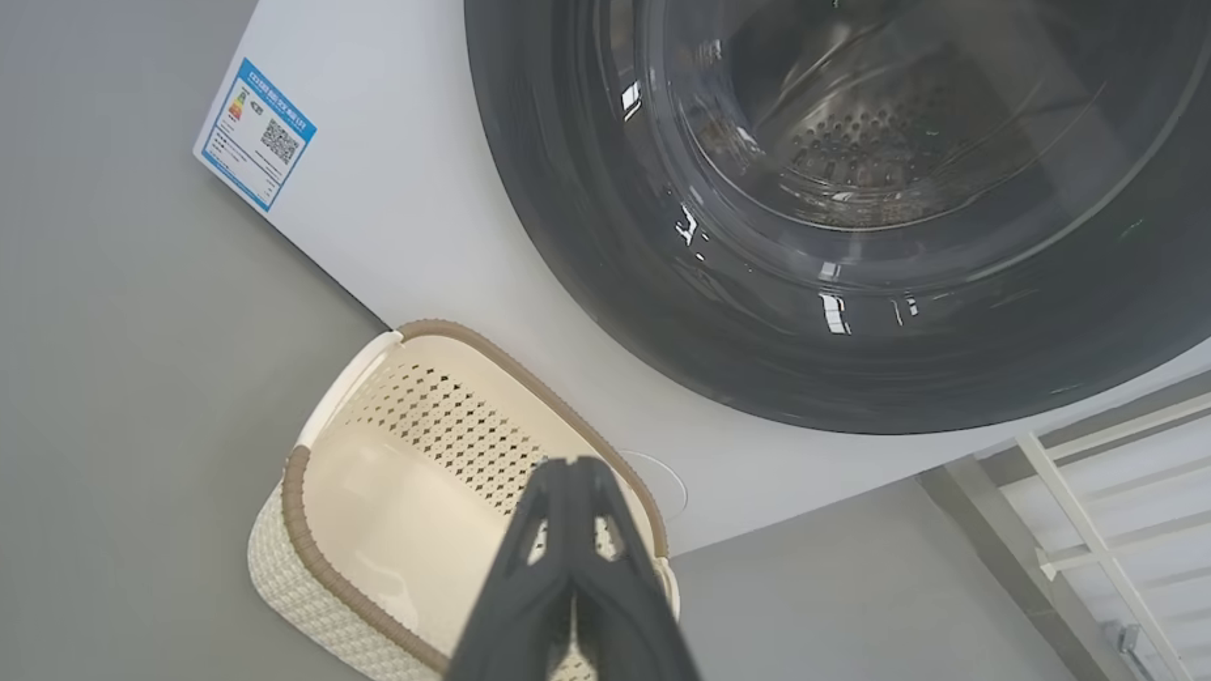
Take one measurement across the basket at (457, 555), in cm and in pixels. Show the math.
Actual span ≈ 23.2 cm
Endpoints: (364, 673), (573, 412)
Span in the image = √((573 − 364)² + (673 − 412)²) = 334 px
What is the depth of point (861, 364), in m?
0.413
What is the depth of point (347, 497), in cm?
49.1
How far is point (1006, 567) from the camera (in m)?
1.499
